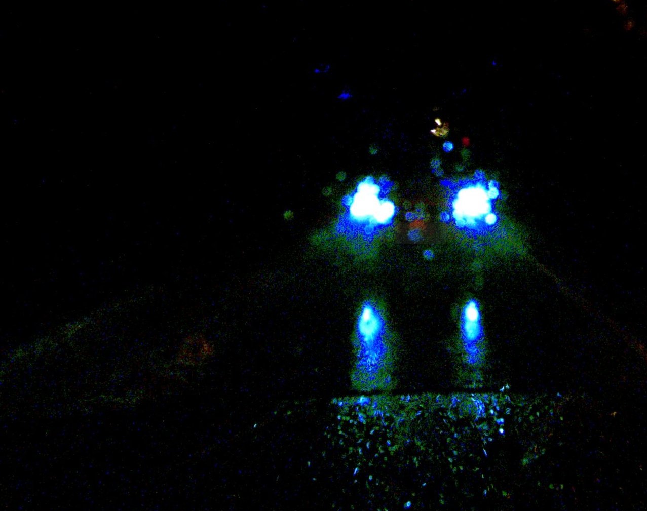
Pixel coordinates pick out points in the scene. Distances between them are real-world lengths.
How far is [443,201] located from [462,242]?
2.05 feet

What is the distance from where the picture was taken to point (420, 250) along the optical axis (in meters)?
6.03

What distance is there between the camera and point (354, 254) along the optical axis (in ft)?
22.1

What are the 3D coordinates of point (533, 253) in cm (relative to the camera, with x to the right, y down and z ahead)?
(335, 4, 716)

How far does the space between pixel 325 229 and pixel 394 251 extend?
4571 millimetres

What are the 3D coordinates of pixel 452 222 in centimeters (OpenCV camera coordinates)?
(168, -39, 600)

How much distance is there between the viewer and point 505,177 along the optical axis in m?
25.7

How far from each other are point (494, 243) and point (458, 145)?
69.4m

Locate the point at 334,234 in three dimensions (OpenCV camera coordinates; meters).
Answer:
(0.20, -0.41, 9.81)

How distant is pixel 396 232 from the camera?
6.13 meters

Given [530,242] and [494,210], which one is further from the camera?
[494,210]

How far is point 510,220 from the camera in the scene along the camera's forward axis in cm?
1063

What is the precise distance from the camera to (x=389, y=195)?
666 centimetres

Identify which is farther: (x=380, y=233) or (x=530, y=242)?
(x=530, y=242)

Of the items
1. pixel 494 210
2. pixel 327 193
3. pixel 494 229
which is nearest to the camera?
pixel 494 229

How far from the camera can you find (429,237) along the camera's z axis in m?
5.96

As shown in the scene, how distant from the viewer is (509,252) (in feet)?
23.5

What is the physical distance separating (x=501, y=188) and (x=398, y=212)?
1471 centimetres

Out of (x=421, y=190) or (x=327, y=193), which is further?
(x=327, y=193)

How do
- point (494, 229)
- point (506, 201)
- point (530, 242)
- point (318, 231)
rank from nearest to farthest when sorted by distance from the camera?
point (530, 242)
point (494, 229)
point (318, 231)
point (506, 201)

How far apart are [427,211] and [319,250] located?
2.85 meters

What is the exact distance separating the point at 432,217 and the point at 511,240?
2.99 m

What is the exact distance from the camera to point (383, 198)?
6.56 m
